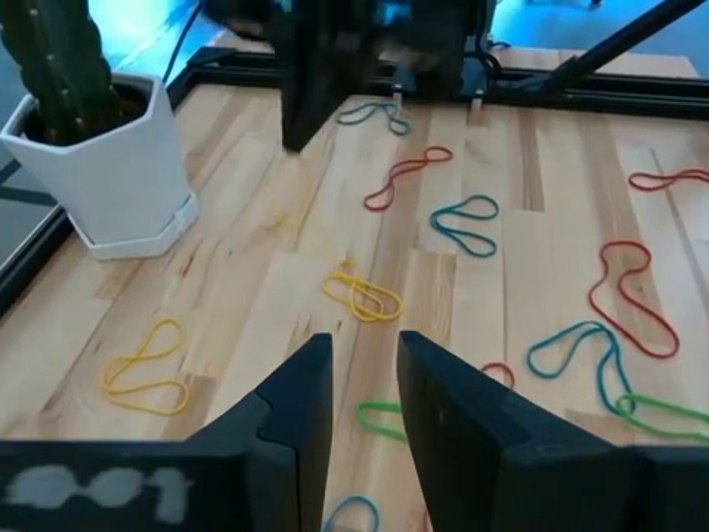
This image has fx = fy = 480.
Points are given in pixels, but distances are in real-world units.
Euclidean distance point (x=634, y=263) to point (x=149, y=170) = 46 centimetres
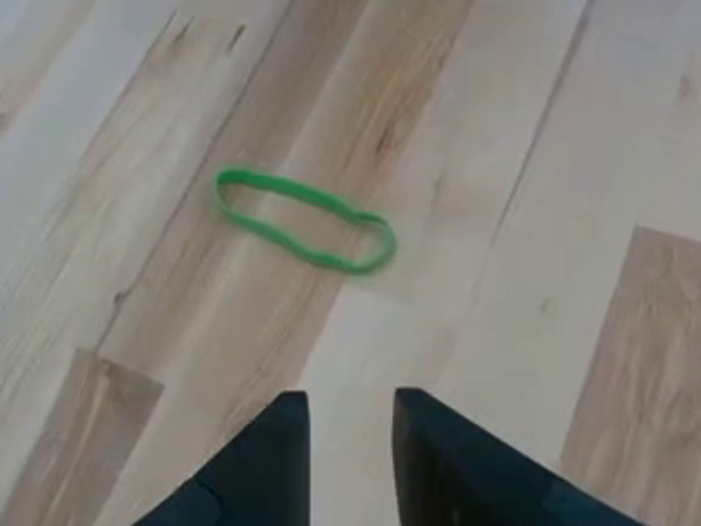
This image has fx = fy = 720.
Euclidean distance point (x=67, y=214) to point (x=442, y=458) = 25 centimetres
